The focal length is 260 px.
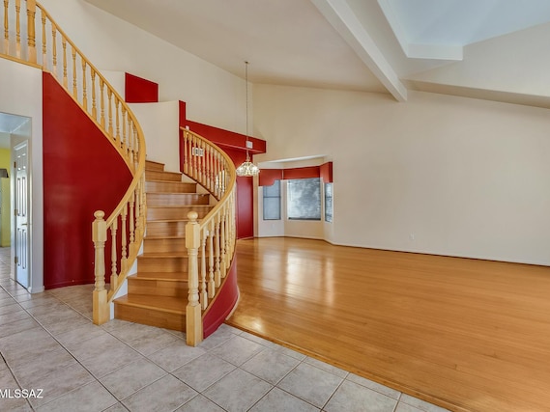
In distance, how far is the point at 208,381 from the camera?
5.89 feet

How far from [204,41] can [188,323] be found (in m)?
6.34

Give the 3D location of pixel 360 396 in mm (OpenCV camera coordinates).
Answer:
(542, 1216, 1702)

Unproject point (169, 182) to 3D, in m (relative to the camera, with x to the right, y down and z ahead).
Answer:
(-1.68, -0.37, 4.17)

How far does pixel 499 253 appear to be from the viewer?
538 centimetres

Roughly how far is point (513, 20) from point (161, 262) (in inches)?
238

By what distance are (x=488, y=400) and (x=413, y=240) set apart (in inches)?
195

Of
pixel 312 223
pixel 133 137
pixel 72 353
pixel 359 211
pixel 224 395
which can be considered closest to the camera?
pixel 224 395

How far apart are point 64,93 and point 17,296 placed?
282cm

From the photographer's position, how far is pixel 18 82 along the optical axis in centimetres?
335

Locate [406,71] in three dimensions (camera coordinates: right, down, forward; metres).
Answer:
(2.54, -2.60, 5.19)

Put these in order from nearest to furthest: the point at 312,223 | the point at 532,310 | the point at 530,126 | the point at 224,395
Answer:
1. the point at 224,395
2. the point at 532,310
3. the point at 530,126
4. the point at 312,223

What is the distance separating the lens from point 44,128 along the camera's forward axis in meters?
3.57

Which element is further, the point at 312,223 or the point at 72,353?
the point at 312,223

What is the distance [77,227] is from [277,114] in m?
6.36

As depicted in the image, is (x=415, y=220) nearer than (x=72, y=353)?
No

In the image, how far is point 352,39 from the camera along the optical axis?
12.1 feet

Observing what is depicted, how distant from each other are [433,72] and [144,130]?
5.70m

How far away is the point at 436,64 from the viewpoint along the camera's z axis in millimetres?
4846

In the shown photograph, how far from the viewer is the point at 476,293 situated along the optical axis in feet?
11.7

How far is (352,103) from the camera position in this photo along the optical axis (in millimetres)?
6962

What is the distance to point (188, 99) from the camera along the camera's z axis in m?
7.12

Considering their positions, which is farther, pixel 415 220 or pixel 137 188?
pixel 415 220
